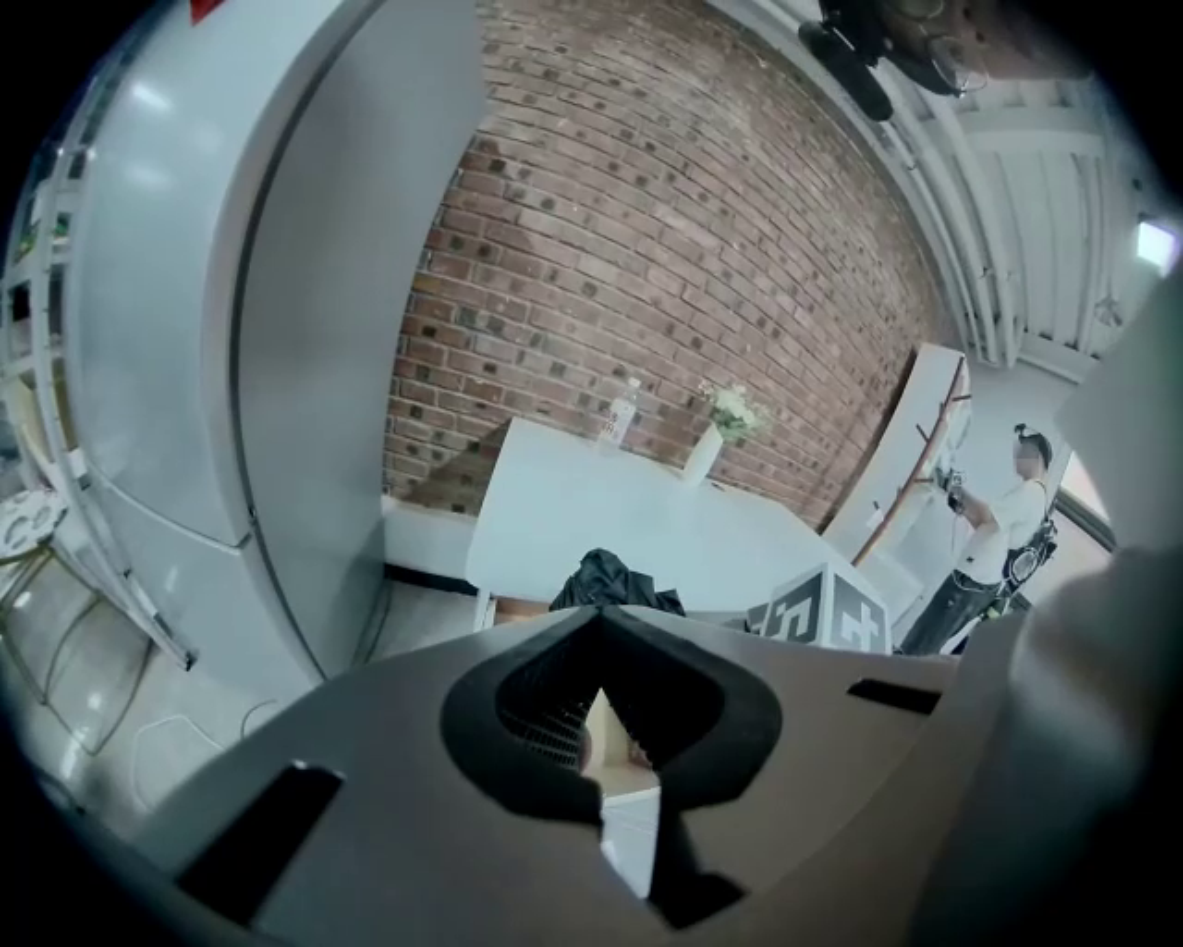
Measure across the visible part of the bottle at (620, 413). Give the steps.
True size ≈ 19.3 cm
Endpoints: (606, 447), (636, 379)
Size in the image = √((636 − 606)² + (447 − 379)²) = 74 px
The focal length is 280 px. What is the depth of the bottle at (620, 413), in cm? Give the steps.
Depth = focal length × true size / size in the image = 280 × 19.3 / 74 = 73.0 cm
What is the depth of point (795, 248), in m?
0.681
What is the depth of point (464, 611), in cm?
92.7
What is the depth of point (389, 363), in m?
0.565
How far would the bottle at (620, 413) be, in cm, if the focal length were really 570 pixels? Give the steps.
Depth = focal length × true size / size in the image = 570 × 19.3 / 74 = 148.7 cm
